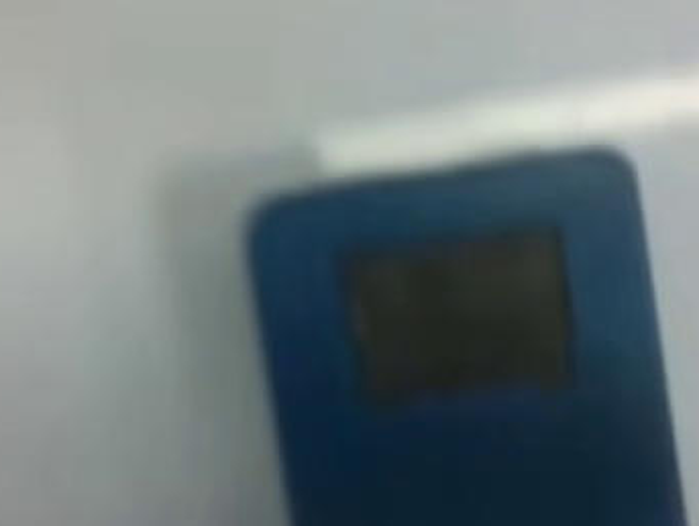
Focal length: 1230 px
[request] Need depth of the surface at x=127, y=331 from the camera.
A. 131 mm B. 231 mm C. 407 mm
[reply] B
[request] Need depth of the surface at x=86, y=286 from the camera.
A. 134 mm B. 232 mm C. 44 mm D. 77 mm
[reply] B
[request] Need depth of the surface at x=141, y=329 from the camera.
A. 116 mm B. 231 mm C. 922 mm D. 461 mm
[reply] B
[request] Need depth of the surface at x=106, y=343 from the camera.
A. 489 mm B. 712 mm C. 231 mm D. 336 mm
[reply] C
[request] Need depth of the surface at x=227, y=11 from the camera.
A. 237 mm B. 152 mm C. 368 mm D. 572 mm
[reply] A
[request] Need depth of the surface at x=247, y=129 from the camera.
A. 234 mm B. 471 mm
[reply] A
